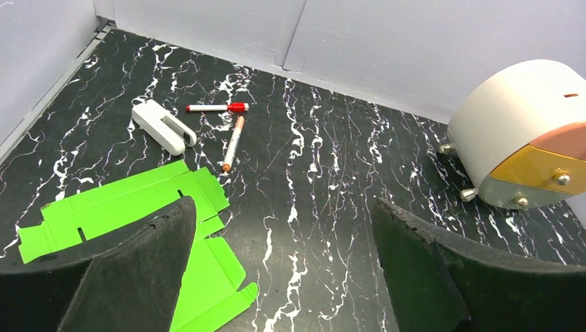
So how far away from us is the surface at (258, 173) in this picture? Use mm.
Close to 486 mm.
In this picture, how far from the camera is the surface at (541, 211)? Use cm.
67.0 cm from the camera.
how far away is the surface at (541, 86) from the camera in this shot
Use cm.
Roughly 49.4 cm from the viewpoint.
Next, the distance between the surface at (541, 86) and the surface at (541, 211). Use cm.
Straight line: 33.2 cm.
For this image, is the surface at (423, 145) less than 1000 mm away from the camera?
yep
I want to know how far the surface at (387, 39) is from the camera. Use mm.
It's about 640 mm away.
